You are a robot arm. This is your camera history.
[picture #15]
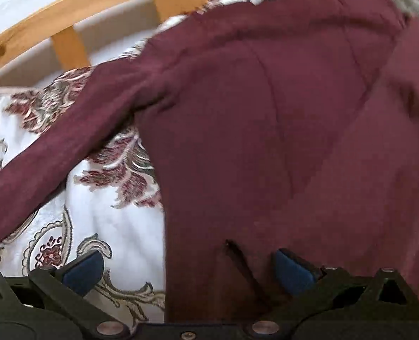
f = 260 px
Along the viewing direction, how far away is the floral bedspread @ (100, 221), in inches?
8.0 inches

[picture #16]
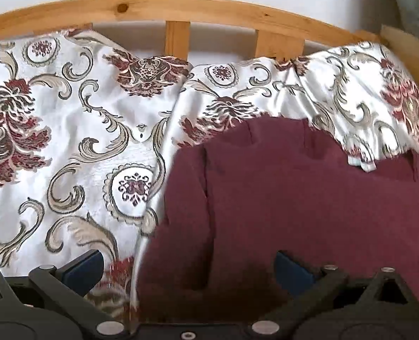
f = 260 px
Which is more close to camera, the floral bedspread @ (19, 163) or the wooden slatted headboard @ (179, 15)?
The floral bedspread

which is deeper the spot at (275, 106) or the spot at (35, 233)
The spot at (275, 106)

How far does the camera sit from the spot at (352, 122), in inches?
15.3 inches

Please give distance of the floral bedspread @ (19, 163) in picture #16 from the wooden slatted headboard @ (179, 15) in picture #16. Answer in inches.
15.0 inches

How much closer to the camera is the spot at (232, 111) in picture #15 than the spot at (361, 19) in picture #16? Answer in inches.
13.3 inches

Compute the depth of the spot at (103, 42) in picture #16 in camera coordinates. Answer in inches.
16.4 inches

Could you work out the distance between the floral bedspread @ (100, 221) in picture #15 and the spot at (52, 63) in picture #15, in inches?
13.5 inches

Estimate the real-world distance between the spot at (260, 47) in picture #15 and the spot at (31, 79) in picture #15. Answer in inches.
15.2 inches

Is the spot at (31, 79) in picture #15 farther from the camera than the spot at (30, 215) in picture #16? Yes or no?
Yes

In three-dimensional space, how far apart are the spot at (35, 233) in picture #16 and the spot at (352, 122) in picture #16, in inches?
18.1 inches

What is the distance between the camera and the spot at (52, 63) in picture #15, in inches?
14.9 inches

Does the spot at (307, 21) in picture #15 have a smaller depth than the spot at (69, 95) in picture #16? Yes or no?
Yes

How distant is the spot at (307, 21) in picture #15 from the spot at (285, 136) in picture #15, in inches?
6.8 inches

